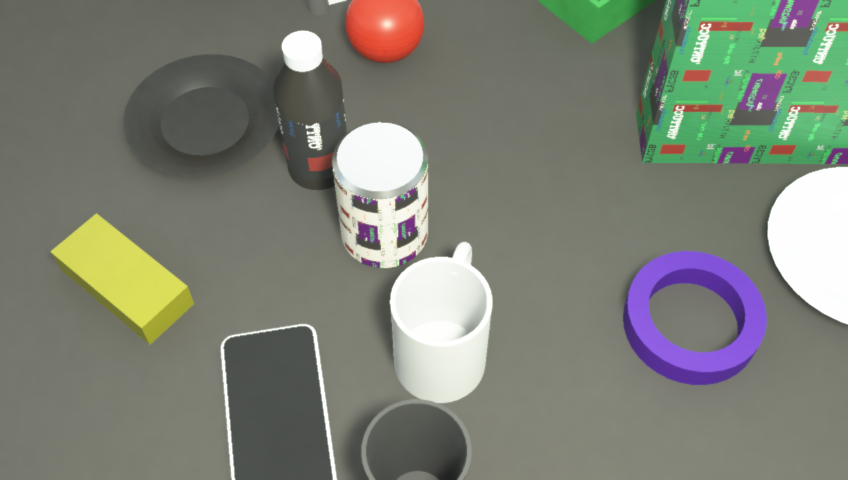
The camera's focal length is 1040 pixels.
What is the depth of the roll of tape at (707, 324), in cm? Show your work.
Physical size ≈ 10.7 cm
Endpoints: (631, 286), (756, 349)
Size in the image = √((756 − 631)² + (349 − 286)²) = 140 px
Depth = focal length × physical size ÷ size in the image = 1040 × 10.7 ÷ 140 = 79.5 cm
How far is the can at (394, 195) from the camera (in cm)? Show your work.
Physical size ≈ 7.1 cm
Endpoints: (336, 195), (427, 195)
Size in the image = 427 − 336 = 91 px
Depth = focal length × physical size ÷ size in the image = 1040 × 7.1 ÷ 91 = 81.1 cm
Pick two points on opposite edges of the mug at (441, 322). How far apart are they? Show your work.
Physical size ≈ 6.9 cm
Endpoints: (392, 322), (489, 322)
Size in the image = 489 − 392 = 97 px
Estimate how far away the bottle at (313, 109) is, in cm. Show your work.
Physical size ≈ 5.3 cm
Endpoints: (278, 116), (343, 105)
Size in the image = √((343 − 278)² + (116 − 105)²) = 66 px
Depth = focal length × physical size ÷ size in the image = 1040 × 5.3 ÷ 66 = 83.5 cm
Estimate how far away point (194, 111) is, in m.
0.963
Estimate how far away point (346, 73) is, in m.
0.993
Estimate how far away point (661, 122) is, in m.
0.886
